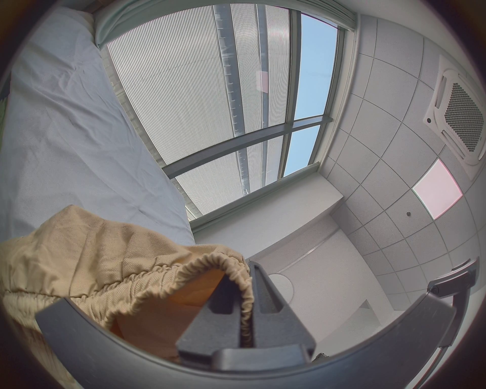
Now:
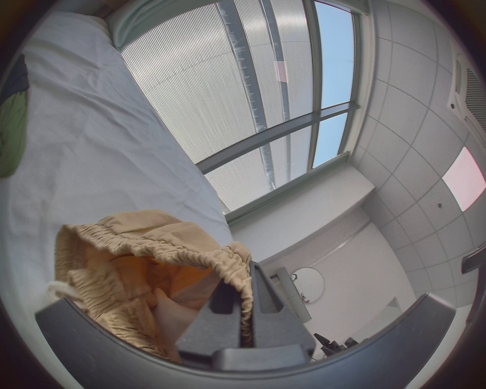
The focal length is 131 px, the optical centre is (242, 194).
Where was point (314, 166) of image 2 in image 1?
[285, 175]
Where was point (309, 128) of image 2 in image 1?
[281, 137]
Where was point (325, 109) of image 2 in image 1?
[298, 121]
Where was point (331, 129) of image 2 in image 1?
[303, 140]
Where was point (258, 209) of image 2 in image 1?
[227, 215]
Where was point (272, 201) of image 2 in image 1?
[241, 208]
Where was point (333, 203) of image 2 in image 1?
[301, 211]
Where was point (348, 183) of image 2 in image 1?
[317, 192]
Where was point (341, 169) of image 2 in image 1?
[311, 179]
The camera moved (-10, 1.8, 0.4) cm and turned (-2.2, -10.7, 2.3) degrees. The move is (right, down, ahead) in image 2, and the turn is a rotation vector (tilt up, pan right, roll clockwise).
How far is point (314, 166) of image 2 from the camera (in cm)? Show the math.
Same point in image 1: (285, 175)
Lens distortion: too large to triangulate
Depth by eye ≈ 225.8 cm
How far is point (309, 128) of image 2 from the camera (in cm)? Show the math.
Same point in image 1: (281, 137)
Lens distortion: too large to triangulate
Depth by eye ≈ 155.1 cm
